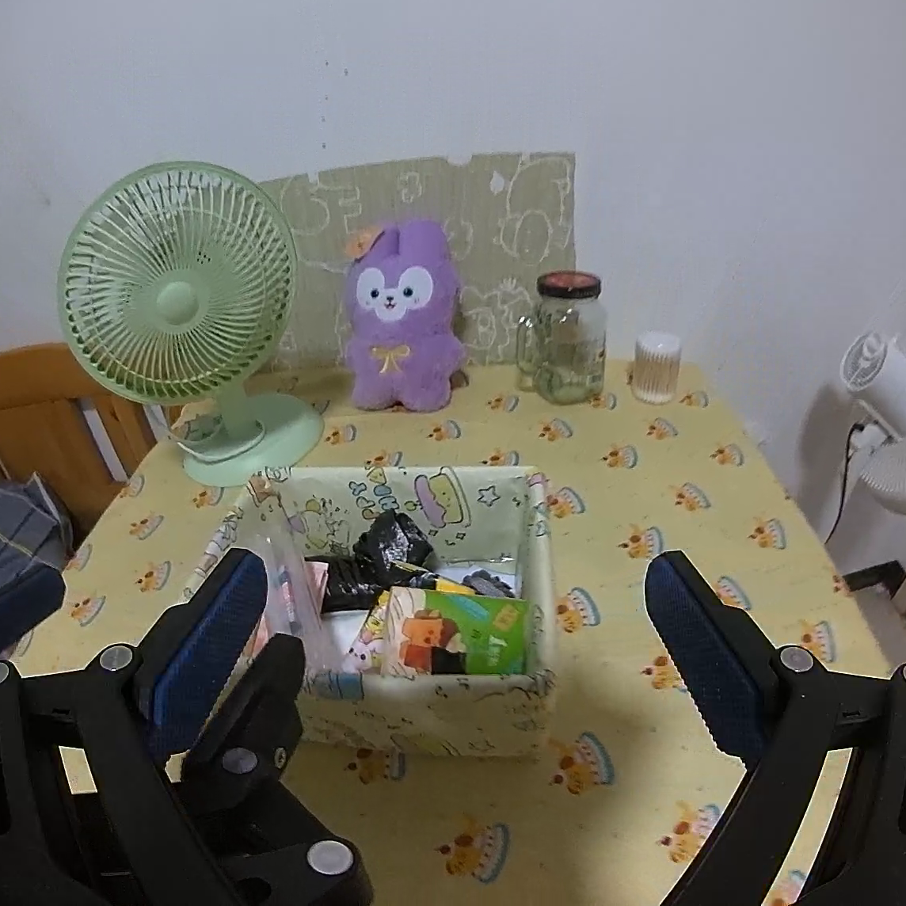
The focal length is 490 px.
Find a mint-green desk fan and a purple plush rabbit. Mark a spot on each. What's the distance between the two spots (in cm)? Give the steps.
Mint-green desk fan: at (178, 305), depth ≈ 32.8 cm
Purple plush rabbit: at (401, 321), depth ≈ 52.8 cm
Difference in the image plane ≈ 15.7 cm
Depth difference = 52.8 - 32.8 = 20.0 cm
Total distance = √(difference in the image plane² + depth difference²) = √(15.7² + 20.0²) = 25.4 cm
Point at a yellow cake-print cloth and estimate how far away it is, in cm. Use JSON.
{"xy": [721, 479], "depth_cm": 41.3}
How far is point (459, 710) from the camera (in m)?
0.188
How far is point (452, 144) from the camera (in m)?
0.515
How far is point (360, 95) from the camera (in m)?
0.481
